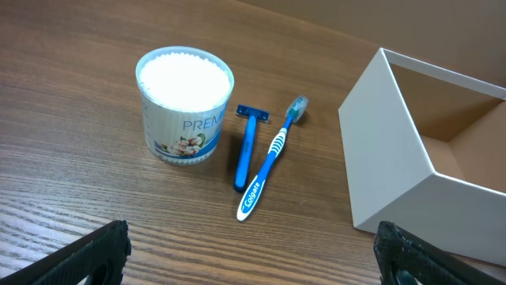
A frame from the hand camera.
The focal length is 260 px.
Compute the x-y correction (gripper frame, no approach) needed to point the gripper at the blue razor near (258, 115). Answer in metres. right 0.006m, then down 0.036m
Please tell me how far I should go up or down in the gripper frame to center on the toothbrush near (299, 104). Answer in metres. down 0.025m
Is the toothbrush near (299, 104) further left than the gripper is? no
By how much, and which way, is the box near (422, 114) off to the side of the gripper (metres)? right 0.235m
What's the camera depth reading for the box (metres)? roughly 0.355m
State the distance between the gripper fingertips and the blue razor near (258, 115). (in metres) roughly 0.229m
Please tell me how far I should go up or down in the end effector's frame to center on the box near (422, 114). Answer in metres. down 0.048m
